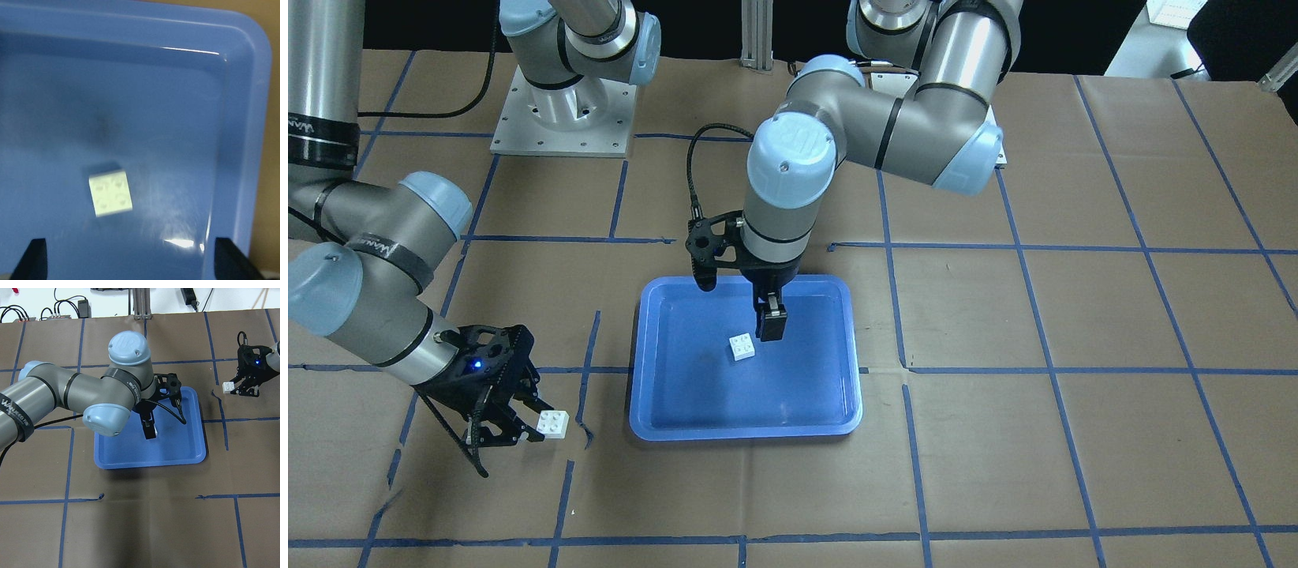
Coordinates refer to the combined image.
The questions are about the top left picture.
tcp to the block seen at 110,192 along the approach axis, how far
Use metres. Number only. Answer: 0.07
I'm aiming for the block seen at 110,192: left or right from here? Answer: left
